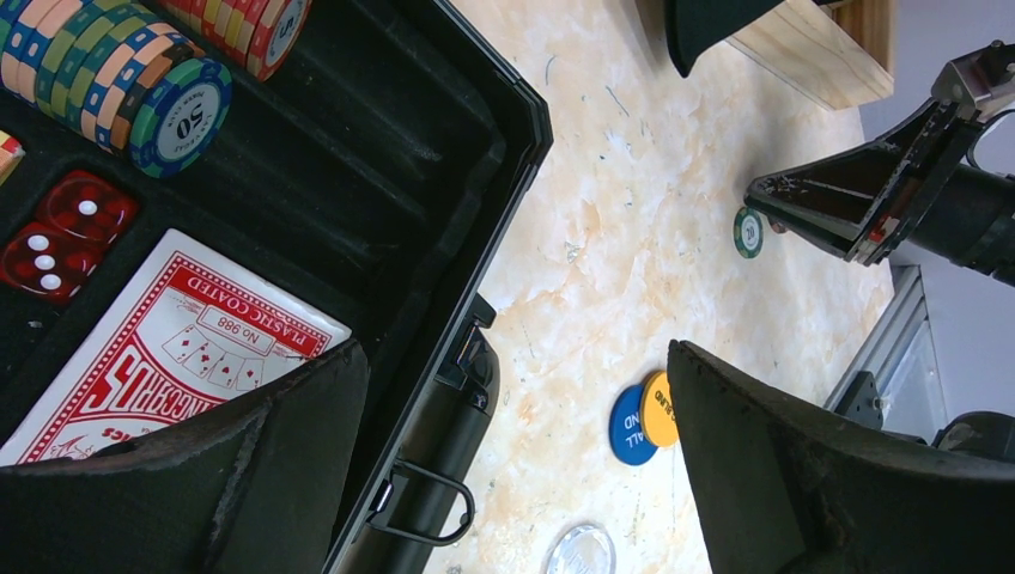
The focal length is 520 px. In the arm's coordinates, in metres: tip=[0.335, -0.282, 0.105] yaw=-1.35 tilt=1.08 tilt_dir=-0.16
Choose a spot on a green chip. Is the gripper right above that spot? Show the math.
Green chip: at (748, 238)
Where the gripper would land: (450, 349)
Gap right in the image ~ 0.291 m
Gap up in the image ~ 0.081 m
Image right, in the arm's axes = (cos(yaw), sin(yaw)) = (cos(-1.35), sin(-1.35)) = (0.219, -0.976)
Image up, in the arm's axes = (-sin(yaw), cos(yaw)) = (0.976, 0.219)
Move = gap right * image right + gap up * image up = 0.291 * (0.219, -0.976) + 0.081 * (0.976, 0.219) = (0.143, -0.266) m
New position = tip + move = (0.335, -0.282) + (0.143, -0.266) = (0.478, -0.548) m
Length of the move = sqrt(0.143**2 + (-0.266)**2) = 0.302 m
Lined up (within 0.02 m)? 0.302 >= 0.02, so no
